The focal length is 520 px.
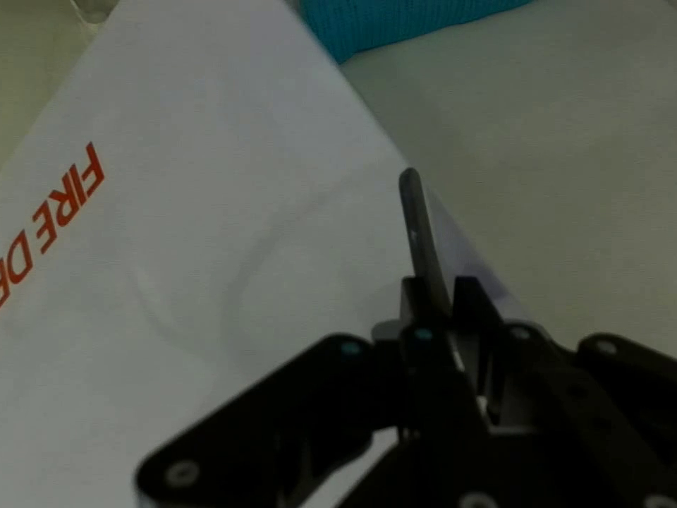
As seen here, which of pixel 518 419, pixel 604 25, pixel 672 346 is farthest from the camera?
pixel 604 25

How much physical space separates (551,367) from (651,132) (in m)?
0.69

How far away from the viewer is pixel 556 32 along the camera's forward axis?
0.77 meters

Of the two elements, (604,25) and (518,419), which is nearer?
(518,419)

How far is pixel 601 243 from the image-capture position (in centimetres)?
60.1

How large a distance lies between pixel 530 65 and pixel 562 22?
10.6 cm

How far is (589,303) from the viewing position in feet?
1.88

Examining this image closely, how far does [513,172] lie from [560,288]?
6.50 inches

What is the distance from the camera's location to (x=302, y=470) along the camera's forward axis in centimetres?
10.5

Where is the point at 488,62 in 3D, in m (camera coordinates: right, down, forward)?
(0.220, -0.281, 0.757)

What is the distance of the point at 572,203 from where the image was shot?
2.066 ft

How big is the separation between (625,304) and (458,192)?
22.9cm

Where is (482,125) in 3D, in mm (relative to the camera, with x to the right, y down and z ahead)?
(195, -175, 701)

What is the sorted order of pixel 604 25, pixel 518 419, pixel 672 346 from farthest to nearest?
pixel 604 25 → pixel 672 346 → pixel 518 419

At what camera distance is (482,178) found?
66.0 centimetres

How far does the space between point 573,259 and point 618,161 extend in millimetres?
158

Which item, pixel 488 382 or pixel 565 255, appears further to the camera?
pixel 565 255

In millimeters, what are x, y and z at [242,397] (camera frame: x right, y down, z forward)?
(-19, 29, 103)

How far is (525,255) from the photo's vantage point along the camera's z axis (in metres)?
0.61

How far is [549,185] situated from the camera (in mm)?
645

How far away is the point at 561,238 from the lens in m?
0.61

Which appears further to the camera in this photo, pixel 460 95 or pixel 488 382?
pixel 460 95

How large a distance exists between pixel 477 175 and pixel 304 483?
60.6cm
